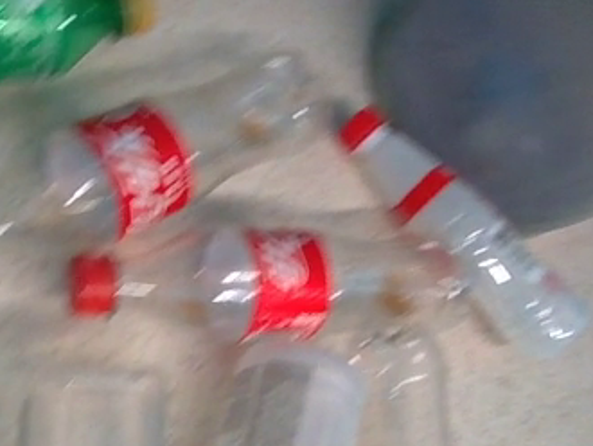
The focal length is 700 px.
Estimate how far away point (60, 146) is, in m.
0.318
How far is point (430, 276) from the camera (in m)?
0.452
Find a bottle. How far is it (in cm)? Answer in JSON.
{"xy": [126, 168], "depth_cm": 32.5}
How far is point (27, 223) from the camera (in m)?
0.320
